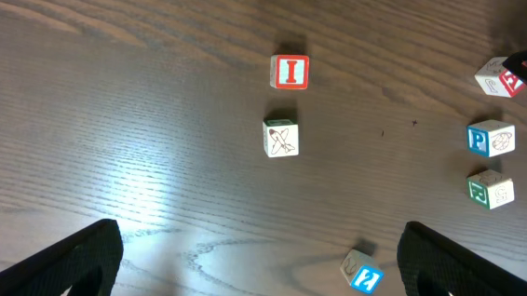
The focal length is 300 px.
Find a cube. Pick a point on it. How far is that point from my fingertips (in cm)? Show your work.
Where the fingertips would meet: pixel (254, 235), depth ≈ 9.5 cm
Cube: pixel (490, 184), depth ≈ 33.0 cm
Forward = object depth - fingertip depth = 33.0 - 9.5 = 23.5 cm
Right of the fingertips ≈ 25.8 cm
Down from the fingertips ≈ 2.8 cm
Total distance = sqrt(forward^2 + right^2 + down^2) = sqrt(23.5^2 + 25.8^2 + 2.8^2) = 35.0 cm
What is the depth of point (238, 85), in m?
0.300
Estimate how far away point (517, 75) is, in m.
0.264
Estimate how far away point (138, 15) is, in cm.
27.5
